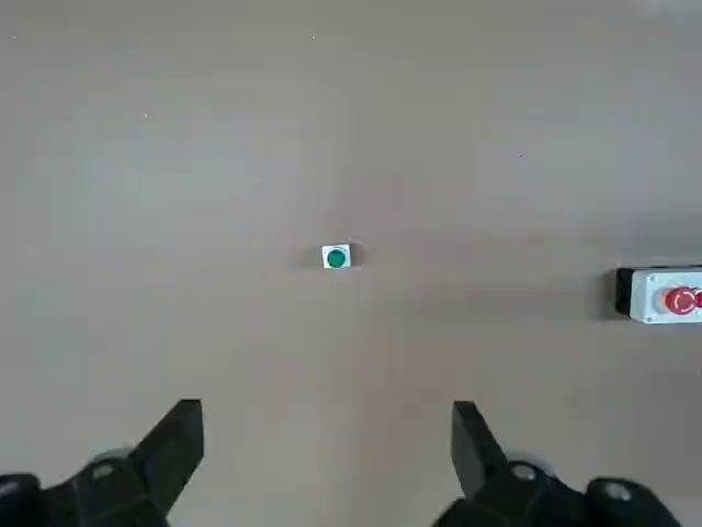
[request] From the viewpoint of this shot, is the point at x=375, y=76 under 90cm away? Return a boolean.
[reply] true
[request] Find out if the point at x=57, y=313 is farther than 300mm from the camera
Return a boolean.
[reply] true
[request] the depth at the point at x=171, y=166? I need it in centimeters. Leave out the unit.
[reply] 60.4
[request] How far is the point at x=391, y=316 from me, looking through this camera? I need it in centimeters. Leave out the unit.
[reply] 63.8
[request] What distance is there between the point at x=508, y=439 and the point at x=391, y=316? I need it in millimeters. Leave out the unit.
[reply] 274
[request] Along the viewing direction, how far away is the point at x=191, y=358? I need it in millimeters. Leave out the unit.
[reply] 643
